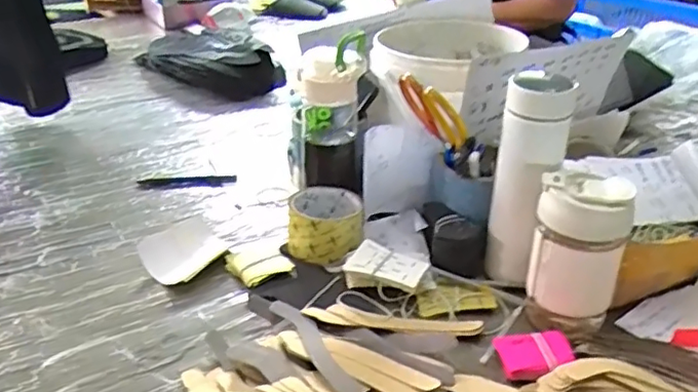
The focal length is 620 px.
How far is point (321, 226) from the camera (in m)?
0.713
